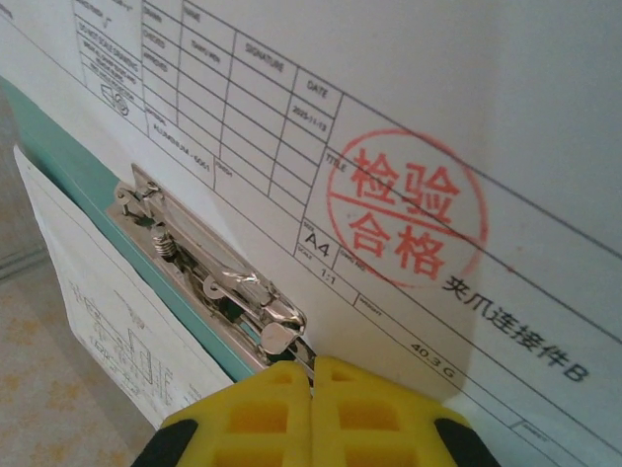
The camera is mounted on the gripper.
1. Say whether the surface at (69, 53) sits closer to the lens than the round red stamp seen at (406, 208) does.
No.
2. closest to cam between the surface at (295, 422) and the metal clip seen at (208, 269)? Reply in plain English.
Of the metal clip seen at (208, 269) and the surface at (295, 422), the one nearer the lens is the surface at (295, 422).
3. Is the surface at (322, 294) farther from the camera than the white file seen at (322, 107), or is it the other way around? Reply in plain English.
Of the surface at (322, 294) and the white file seen at (322, 107), the more distant from the viewpoint is the surface at (322, 294).
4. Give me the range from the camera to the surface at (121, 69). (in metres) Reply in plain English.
The distance from the camera to the surface at (121, 69) is 0.092 m.
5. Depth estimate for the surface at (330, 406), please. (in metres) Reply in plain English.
From the viewpoint of this photo, the surface at (330, 406) is 0.068 m away.
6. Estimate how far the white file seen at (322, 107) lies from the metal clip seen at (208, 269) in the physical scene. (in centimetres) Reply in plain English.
The distance separating the metal clip seen at (208, 269) and the white file seen at (322, 107) is roughly 6.2 cm.
